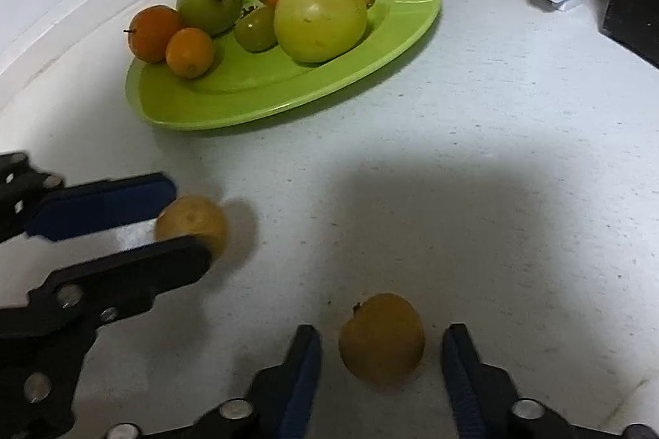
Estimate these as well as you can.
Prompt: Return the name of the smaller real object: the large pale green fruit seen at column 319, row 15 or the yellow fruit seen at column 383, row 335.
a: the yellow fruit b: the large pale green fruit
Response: a

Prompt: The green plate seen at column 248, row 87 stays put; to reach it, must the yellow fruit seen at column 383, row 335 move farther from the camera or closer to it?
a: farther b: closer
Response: a

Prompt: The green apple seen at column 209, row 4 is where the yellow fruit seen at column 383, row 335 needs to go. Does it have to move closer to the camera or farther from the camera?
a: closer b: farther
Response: b

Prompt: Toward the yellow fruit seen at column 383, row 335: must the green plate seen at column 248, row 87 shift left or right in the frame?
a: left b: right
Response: b

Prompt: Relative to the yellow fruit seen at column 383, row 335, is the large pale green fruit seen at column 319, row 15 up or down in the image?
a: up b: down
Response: a

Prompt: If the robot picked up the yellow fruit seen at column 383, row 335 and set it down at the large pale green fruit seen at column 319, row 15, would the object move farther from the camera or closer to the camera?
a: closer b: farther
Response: b

